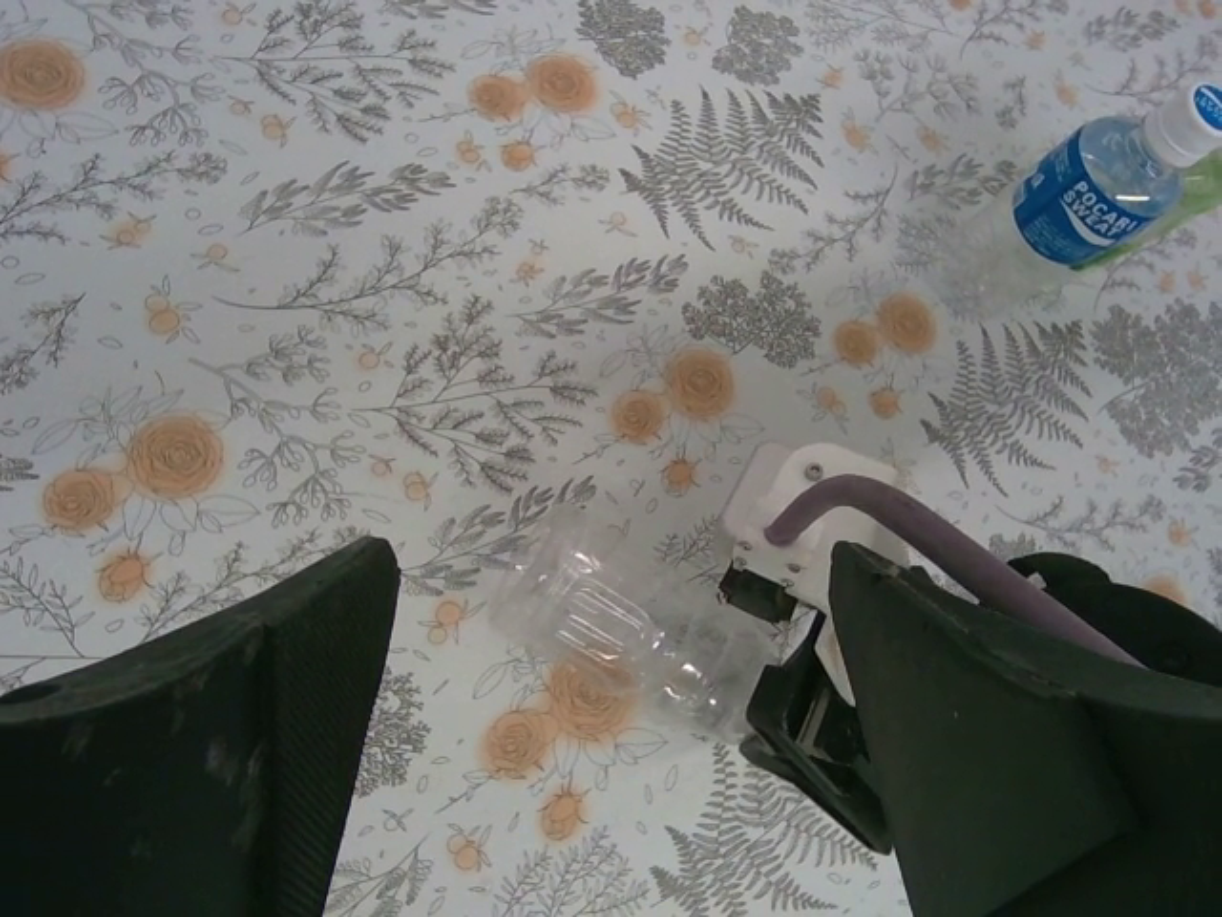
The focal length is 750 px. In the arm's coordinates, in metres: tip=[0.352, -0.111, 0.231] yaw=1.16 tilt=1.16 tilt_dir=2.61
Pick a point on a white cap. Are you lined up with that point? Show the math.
White cap: pixel (1180, 128)
Spot straight below the gripper: (499, 620)
Gap right in the image ≈ 0.284 m
Gap up in the image ≈ 0.213 m
Image right, in the arm's axes = (cos(yaw), sin(yaw)) = (cos(1.16), sin(1.16)) = (0.399, 0.917)
Image up, in the arm's axes = (-sin(yaw), cos(yaw)) = (-0.917, 0.399)
Move = gap right × image right + gap up × image up = 0.284 × (0.399, 0.917) + 0.213 × (-0.917, 0.399) = (-0.082, 0.345) m
Goal = tip + move = (0.352, -0.111) + (-0.082, 0.345) = (0.270, 0.234) m
Length of the move = √((-0.082)² + 0.345²) = 0.355 m
Lined up (within 0.02 m)? 0.355 ≥ 0.02, so no
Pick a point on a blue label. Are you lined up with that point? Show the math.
Blue label: pixel (1066, 218)
Spot straight below the gripper: (499, 620)
Gap right in the image ≈ 0.271 m
Gap up in the image ≈ 0.199 m
Image right, in the arm's axes = (cos(yaw), sin(yaw)) = (cos(1.16), sin(1.16)) = (0.399, 0.917)
Image up, in the arm's axes = (-sin(yaw), cos(yaw)) = (-0.917, 0.399)
Move = gap right × image right + gap up × image up = 0.271 × (0.399, 0.917) + 0.199 × (-0.917, 0.399) = (-0.074, 0.328) m
Goal = tip + move = (0.352, -0.111) + (-0.074, 0.328) = (0.278, 0.217) m
Length of the move = √((-0.074)² + 0.328²) = 0.336 m
Lined up (within 0.02 m)? 0.336 ≥ 0.02, so no
